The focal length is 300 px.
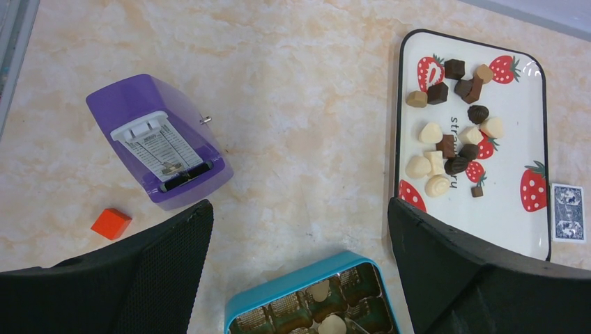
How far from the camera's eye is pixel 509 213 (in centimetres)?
45.8

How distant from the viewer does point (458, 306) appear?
83mm

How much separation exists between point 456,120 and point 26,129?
0.555 meters

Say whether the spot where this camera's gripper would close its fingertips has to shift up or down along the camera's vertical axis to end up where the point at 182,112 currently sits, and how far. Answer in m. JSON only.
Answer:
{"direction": "up", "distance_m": 0.060}

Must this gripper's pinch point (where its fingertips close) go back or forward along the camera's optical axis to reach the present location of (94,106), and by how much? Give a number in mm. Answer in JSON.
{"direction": "forward", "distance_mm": 19}

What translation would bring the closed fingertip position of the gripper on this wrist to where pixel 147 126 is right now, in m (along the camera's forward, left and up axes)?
(0.029, 0.091, 0.043)

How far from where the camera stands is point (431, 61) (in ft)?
1.493

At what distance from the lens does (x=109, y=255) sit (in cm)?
8.0

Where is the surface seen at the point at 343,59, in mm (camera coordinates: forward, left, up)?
(427, -61, 153)

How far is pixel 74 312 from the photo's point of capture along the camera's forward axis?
0.193 ft

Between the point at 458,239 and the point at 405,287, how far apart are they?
4.3cm

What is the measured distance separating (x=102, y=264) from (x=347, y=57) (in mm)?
417

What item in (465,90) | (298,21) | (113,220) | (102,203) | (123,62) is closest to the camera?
(113,220)

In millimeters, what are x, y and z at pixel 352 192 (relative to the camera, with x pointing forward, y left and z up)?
(408, -71, -34)

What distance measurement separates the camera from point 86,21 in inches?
14.08

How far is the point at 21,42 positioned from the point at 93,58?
73 millimetres

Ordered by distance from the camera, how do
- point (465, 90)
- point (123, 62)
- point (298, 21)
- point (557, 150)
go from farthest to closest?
point (557, 150), point (465, 90), point (298, 21), point (123, 62)

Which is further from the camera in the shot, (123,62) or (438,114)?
(438,114)

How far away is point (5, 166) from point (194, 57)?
23.8cm

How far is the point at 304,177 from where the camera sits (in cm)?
39.5

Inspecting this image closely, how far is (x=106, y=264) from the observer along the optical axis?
7.2 centimetres

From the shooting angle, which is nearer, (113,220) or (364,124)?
(113,220)

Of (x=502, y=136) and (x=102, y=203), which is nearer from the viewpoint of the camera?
(x=102, y=203)

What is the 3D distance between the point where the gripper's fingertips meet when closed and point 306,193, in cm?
24.5

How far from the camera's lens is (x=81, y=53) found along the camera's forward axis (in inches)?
13.87

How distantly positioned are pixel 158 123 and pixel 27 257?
10.71 inches

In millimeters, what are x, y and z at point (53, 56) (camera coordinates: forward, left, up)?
(345, 287, 128)
